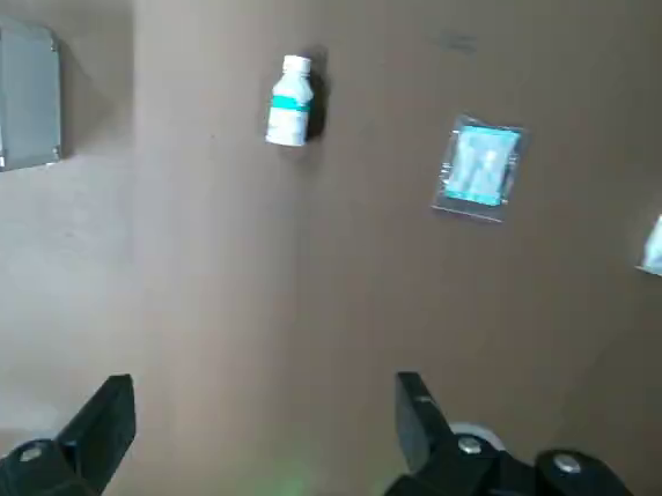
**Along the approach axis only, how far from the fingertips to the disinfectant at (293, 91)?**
0.366 m

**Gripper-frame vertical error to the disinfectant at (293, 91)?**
up 0.157 m

